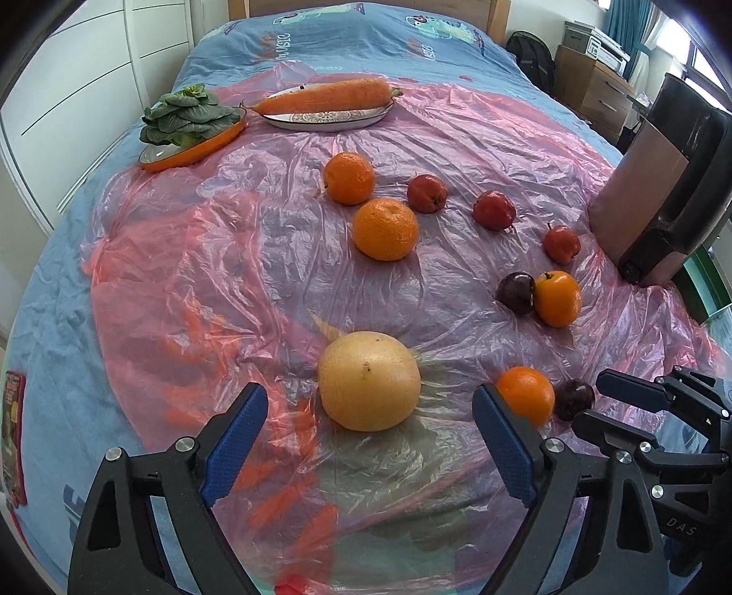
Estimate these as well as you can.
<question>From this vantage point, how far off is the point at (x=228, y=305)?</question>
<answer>about 15.3 cm</answer>
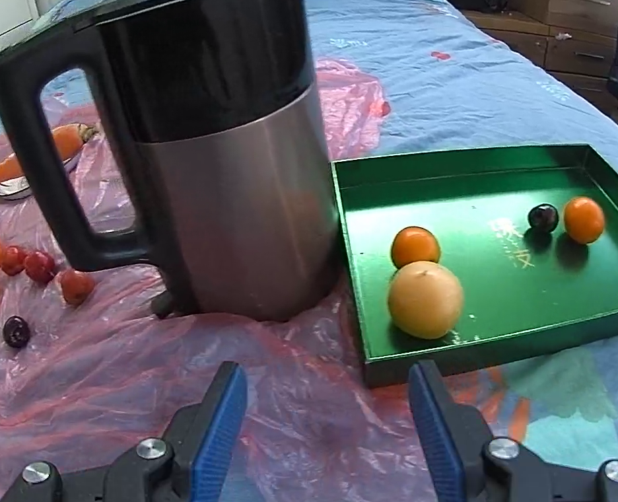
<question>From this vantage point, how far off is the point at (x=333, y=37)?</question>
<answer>about 81.2 cm</answer>
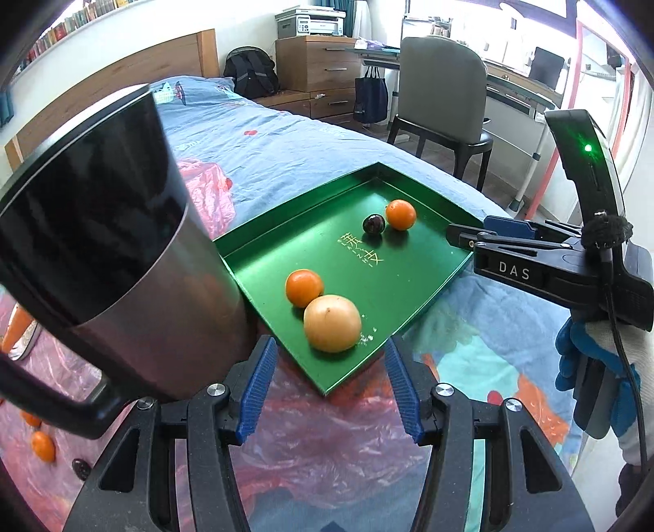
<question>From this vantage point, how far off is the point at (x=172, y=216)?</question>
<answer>about 10.8 cm</answer>
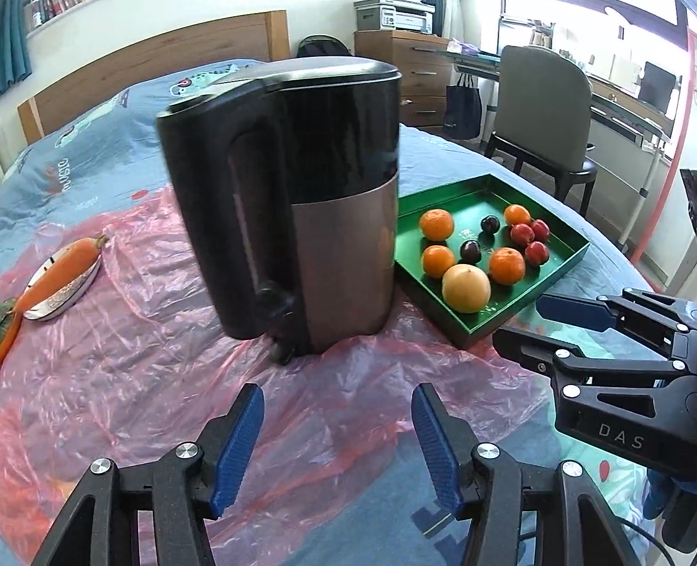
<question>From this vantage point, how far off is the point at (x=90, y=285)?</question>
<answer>about 34.6 cm</answer>
